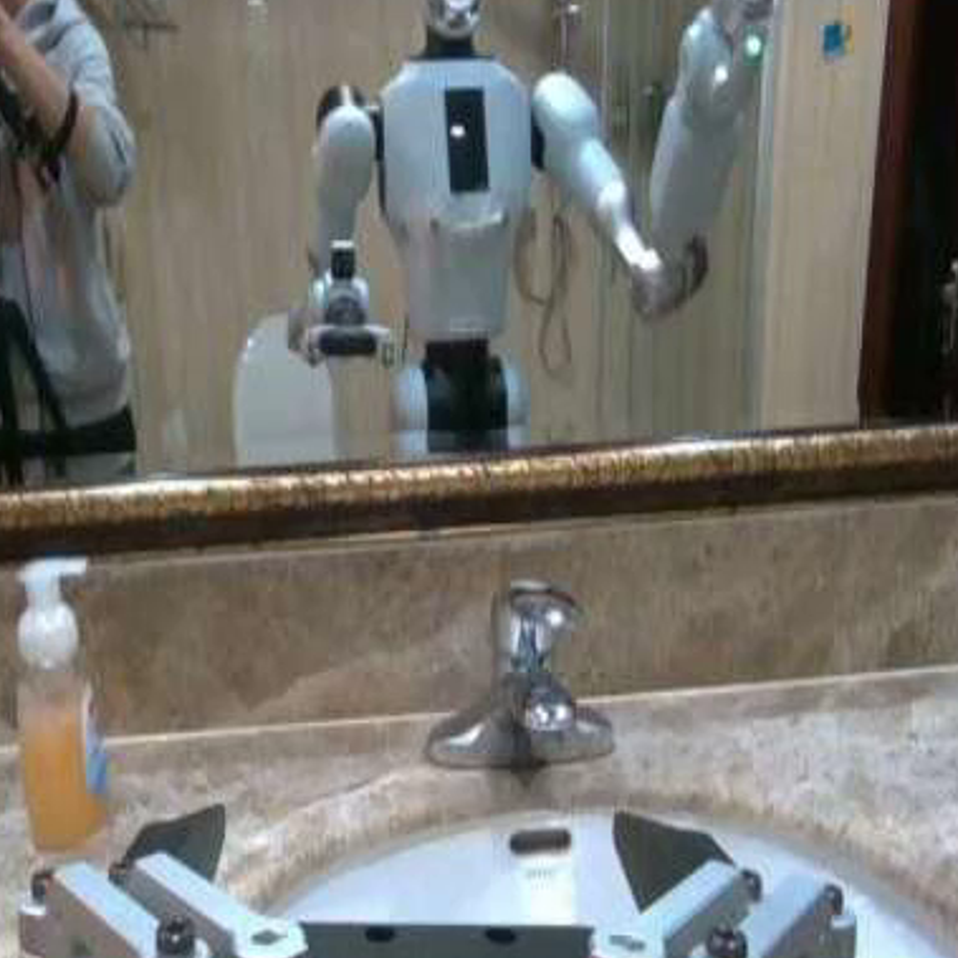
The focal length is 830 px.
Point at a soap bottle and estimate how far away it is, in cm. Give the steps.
Pixel: (61, 746)
Edges: (19, 709), (92, 703)
Size in the image = sqrt((92 - 19)^2 + (709 - 703)^2) = 73 px
True size: about 4.2 cm
Distance = focal length * true size / size in the image = 830 * 4.2 / 73 = 47.8 cm
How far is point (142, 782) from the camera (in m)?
0.554
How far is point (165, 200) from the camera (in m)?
2.017
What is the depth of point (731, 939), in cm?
11.2
